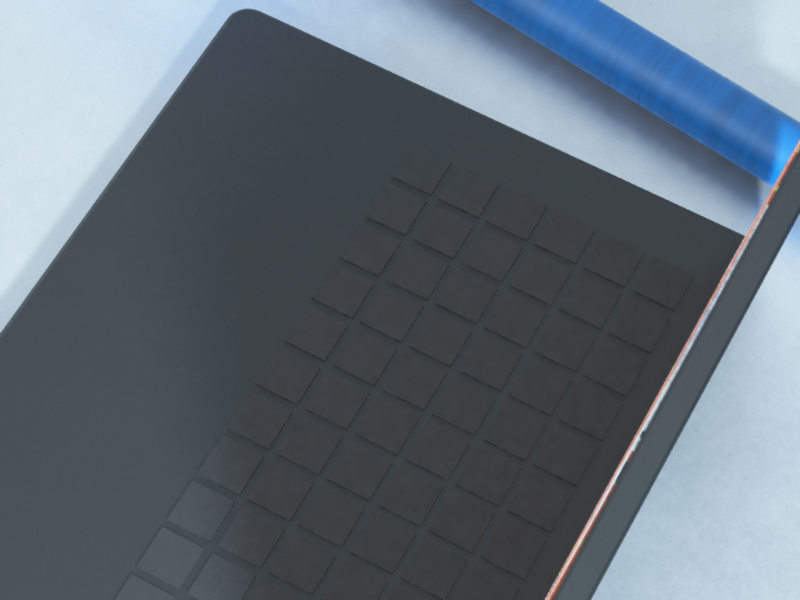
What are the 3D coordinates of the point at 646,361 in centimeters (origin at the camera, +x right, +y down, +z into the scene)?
(8.4, 2.1, 80.3)

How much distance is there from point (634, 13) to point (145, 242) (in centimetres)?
20.9

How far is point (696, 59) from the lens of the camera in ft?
2.811

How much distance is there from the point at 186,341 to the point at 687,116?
19.8 centimetres

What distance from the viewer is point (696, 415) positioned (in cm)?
80.7

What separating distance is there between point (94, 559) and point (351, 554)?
0.083 metres

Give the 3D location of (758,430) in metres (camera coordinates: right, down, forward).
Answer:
(0.122, 0.044, 0.805)

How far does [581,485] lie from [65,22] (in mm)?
267

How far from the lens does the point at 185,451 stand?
2.562 ft

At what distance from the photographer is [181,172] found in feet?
2.739

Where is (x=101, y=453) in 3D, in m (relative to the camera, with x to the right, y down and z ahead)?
(-0.098, 0.051, 0.780)

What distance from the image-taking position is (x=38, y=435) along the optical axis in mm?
782

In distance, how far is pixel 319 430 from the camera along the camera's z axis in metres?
0.785

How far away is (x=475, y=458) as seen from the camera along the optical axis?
78.2cm

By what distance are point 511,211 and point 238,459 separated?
0.441ft

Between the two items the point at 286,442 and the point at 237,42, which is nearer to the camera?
the point at 286,442

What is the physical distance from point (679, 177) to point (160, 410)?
0.686 feet

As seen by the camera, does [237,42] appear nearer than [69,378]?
No

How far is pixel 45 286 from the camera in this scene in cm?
81.0

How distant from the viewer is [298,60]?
33.86 inches
